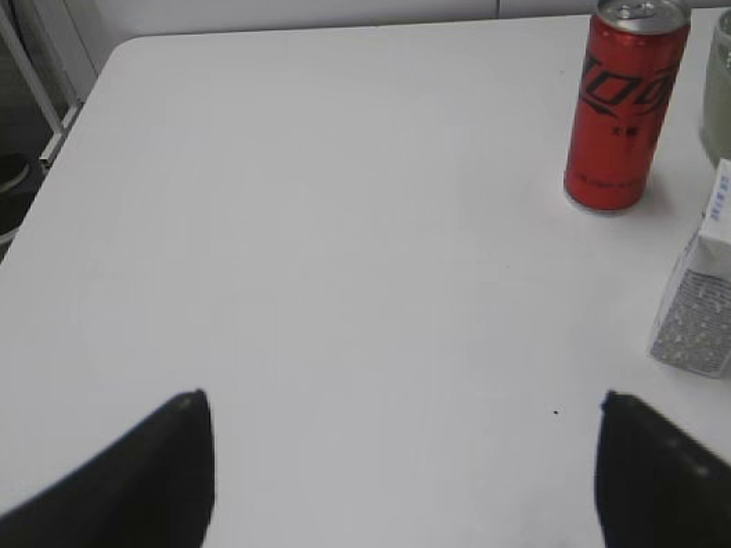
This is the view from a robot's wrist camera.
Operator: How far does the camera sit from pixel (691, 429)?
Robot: ~37.4 cm.
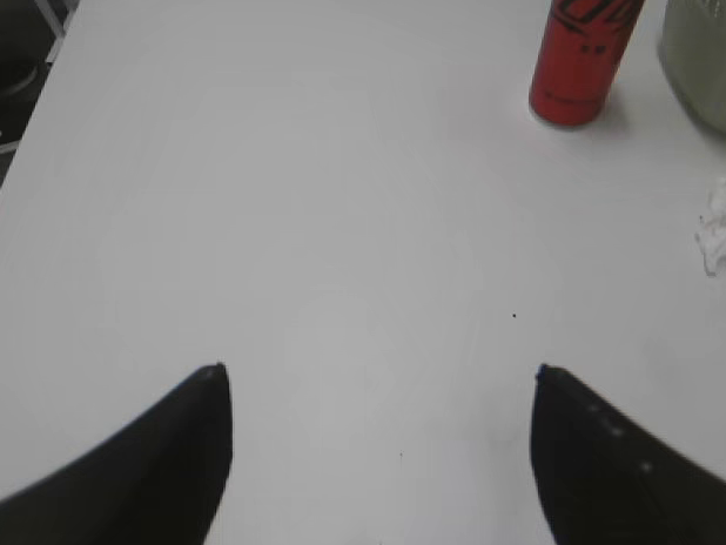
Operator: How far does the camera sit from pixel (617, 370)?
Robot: ~35.0 cm.
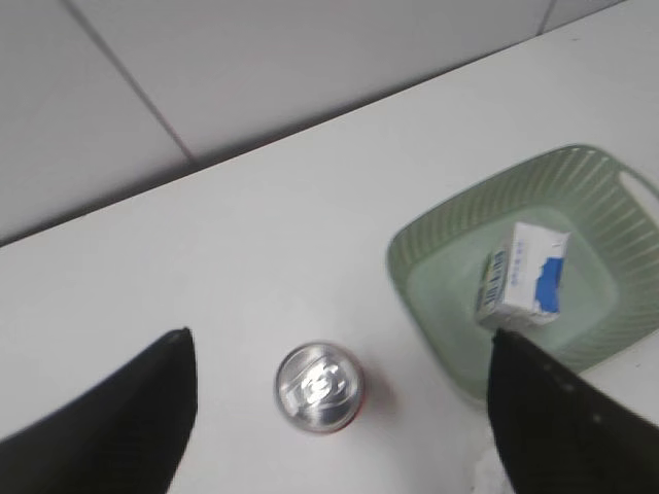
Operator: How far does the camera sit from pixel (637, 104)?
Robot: ~51.8 cm.
